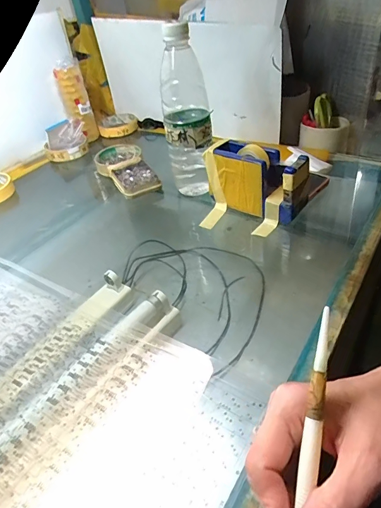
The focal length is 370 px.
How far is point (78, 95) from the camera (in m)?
0.723
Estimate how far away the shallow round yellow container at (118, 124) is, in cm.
82.4
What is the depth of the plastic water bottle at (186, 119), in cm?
51.4
